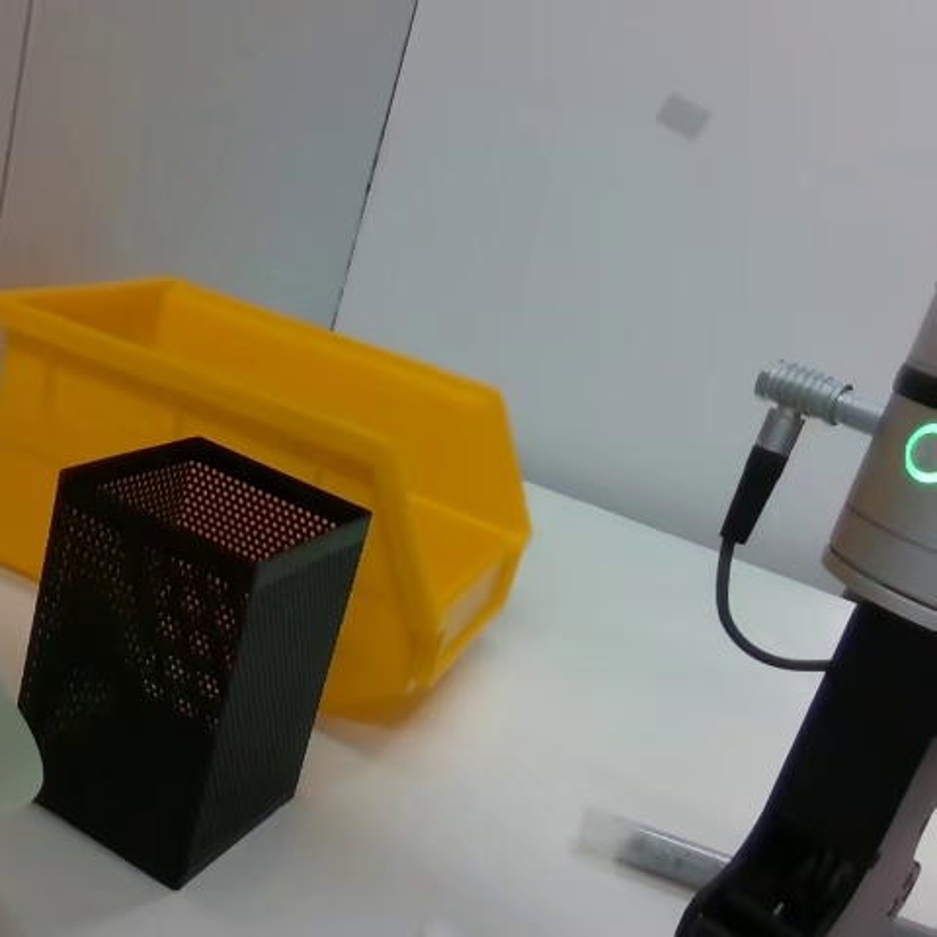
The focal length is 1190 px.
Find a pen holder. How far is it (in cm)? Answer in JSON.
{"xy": [186, 654], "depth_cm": 33.9}
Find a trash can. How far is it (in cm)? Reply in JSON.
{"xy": [274, 408], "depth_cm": 43.4}
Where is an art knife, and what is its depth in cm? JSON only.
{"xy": [654, 844], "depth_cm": 42.4}
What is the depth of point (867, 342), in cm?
77.7
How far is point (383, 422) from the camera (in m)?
0.558
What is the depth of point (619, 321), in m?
0.833
